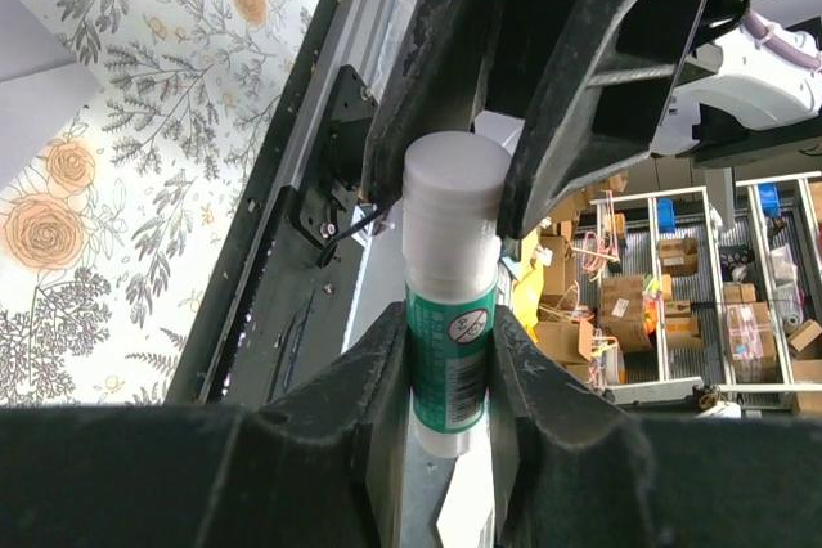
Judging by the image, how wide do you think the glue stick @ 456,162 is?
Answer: Approx. 0.7 inches
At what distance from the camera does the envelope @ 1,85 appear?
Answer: Approx. 10.8 inches
